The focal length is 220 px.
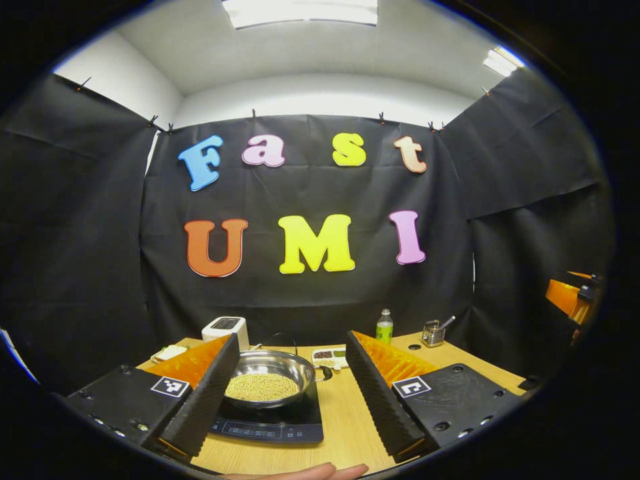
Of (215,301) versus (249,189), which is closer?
(215,301)

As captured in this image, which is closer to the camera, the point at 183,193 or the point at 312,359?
the point at 312,359

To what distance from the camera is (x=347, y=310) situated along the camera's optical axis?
0.914 metres

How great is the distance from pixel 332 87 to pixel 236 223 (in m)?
1.534

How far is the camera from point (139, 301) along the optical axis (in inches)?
26.97

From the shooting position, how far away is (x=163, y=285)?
0.792m

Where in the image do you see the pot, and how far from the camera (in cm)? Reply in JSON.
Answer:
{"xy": [270, 379], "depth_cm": 43.4}

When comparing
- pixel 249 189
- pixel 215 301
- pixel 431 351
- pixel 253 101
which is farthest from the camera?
pixel 253 101

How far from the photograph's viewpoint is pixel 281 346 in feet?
2.812

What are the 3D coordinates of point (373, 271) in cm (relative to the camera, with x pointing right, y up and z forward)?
(24.7, -16.4, 95.6)

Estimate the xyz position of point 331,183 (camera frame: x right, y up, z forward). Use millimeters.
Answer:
(62, 322, 1029)

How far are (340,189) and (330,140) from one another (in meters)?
0.357

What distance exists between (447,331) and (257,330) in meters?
0.940

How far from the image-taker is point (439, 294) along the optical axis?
35.60 inches

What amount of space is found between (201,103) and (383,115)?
4.960 feet

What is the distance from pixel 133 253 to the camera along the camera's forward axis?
28.19 inches

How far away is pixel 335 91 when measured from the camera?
52.80 inches

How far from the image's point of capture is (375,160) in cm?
107.4

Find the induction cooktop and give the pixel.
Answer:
(273, 427)
